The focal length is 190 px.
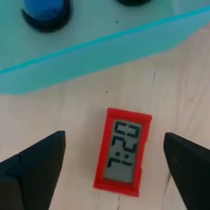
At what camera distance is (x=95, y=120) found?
16.0cm

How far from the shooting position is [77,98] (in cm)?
16.3

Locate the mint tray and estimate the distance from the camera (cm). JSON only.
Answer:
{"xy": [82, 47], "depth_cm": 9.8}

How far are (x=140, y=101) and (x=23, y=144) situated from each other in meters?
0.107

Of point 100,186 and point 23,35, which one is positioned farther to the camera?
point 23,35

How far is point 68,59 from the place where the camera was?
107mm

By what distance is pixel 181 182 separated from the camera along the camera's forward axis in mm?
88

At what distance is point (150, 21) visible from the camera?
0.556 ft

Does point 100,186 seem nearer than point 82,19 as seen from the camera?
Yes

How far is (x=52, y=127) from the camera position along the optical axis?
0.525 feet

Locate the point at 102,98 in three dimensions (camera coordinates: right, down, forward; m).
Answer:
(-0.002, -0.006, 0.162)

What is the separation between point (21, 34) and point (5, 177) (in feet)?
0.498

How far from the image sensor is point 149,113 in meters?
0.160

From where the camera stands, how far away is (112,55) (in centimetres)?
13.0

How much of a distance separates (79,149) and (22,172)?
0.324 ft

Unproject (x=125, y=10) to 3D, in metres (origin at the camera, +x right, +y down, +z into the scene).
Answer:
(0.018, -0.085, 0.171)

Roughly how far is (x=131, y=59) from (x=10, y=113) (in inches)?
4.53
